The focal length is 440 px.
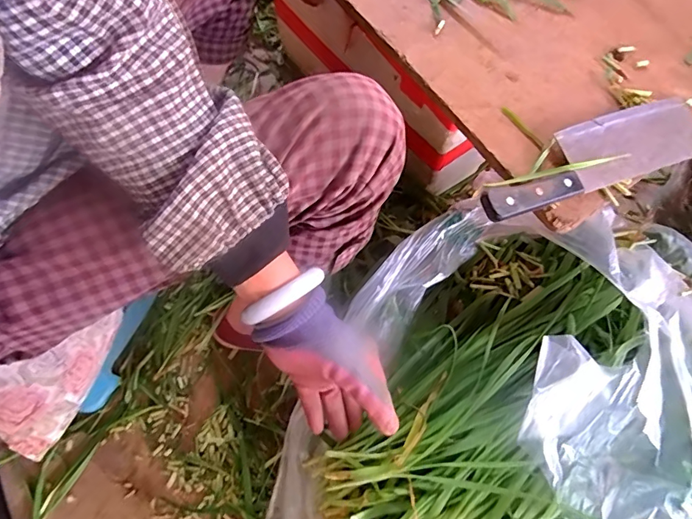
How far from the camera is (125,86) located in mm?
274

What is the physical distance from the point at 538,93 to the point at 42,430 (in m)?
0.614

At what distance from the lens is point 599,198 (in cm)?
42.2

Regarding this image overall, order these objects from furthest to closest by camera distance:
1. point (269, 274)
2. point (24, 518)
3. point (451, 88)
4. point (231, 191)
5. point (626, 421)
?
point (24, 518) > point (451, 88) > point (626, 421) > point (269, 274) > point (231, 191)

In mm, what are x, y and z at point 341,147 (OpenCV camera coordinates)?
(-3, -90, 352)

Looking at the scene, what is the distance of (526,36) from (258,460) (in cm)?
66.5

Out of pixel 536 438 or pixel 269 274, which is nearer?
pixel 269 274

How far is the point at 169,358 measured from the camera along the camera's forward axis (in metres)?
0.725

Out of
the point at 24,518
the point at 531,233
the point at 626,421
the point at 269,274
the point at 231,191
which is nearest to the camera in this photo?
the point at 231,191

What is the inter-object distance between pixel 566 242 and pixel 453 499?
0.963 feet

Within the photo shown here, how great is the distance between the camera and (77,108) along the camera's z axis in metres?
0.264

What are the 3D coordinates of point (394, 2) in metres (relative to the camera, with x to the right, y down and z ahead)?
(0.056, -0.298, 0.505)

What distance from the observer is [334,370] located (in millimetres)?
344

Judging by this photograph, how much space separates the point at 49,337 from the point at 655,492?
1.692 ft

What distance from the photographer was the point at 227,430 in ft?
2.238

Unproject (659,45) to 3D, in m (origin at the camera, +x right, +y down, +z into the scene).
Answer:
(0.361, -0.247, 0.499)

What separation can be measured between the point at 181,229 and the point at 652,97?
0.494 m

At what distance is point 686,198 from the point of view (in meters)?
0.678

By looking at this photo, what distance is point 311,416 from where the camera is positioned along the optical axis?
0.424 metres

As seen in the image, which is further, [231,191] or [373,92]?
[373,92]

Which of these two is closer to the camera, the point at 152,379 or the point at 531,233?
the point at 531,233

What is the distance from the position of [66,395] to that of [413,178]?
1.892ft

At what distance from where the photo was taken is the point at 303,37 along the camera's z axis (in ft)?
2.706
